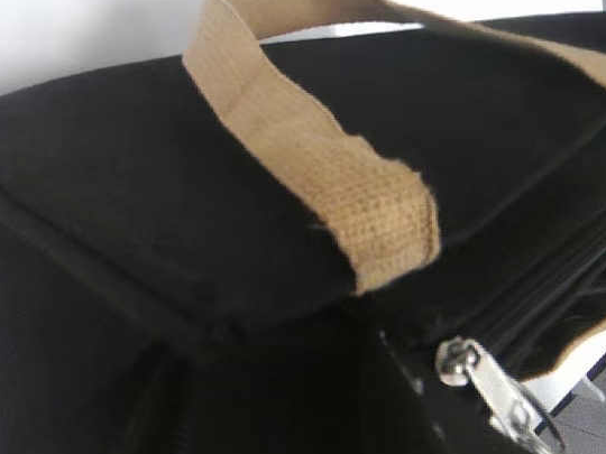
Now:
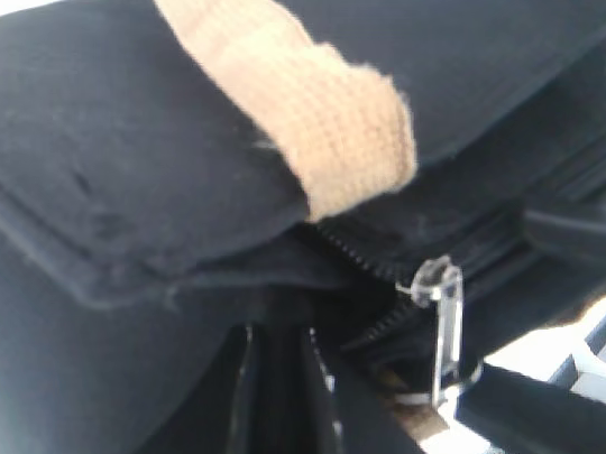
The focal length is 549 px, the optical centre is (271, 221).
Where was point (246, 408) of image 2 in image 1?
on the gripper
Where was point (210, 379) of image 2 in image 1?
on the gripper
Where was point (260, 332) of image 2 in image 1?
moved
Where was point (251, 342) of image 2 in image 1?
on the gripper
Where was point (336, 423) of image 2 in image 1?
on the gripper
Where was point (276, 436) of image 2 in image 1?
moved
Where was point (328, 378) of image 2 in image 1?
on the gripper
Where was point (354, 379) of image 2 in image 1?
on the gripper
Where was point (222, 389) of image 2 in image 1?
on the gripper
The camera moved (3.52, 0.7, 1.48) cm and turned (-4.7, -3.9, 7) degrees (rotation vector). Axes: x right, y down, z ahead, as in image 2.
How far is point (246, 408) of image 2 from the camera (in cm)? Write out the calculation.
Match in image 1: it moves with the camera, so can't triangulate
Estimated depth ≈ 8.6 cm
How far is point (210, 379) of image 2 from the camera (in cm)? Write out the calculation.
Match in image 1: it moves with the camera, so can't triangulate
Estimated depth ≈ 9.2 cm
